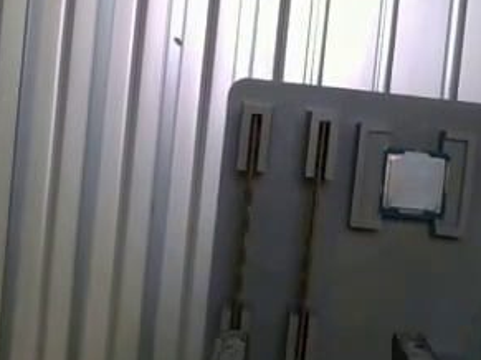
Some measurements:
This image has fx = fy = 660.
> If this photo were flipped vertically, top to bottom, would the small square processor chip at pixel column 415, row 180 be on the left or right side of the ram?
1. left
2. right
2
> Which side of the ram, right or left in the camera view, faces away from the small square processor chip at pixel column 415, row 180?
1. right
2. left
2
